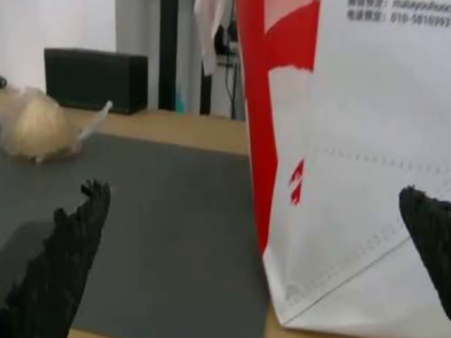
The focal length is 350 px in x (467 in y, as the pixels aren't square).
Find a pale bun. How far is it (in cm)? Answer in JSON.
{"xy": [37, 125], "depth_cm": 46.5}
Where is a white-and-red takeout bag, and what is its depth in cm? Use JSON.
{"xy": [402, 125], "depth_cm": 19.7}
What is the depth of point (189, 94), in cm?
136.9
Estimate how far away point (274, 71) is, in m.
0.213
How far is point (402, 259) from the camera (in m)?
0.208
